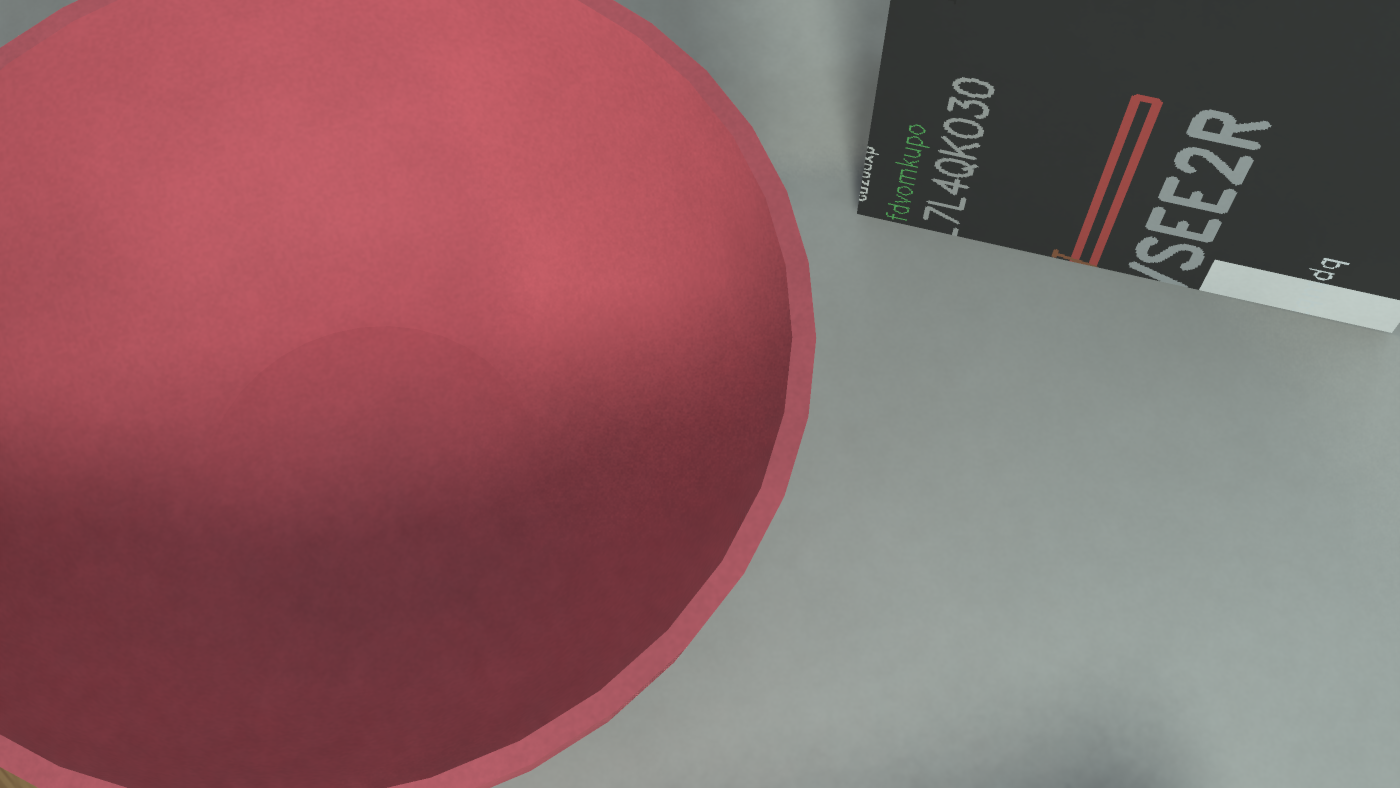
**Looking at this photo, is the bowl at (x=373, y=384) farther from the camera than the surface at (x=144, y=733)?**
Yes

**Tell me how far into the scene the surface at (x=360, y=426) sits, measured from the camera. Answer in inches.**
Roughly 10 inches

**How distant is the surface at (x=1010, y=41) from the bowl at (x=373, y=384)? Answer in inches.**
Roughly 4 inches

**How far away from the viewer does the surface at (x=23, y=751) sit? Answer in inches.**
Roughly 8 inches

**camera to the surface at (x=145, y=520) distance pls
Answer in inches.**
Roughly 10 inches

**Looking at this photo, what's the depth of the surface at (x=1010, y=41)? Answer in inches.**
Roughly 9 inches

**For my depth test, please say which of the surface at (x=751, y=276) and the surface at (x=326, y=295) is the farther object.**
The surface at (x=326, y=295)

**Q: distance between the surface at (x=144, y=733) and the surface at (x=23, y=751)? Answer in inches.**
Roughly 1 inch

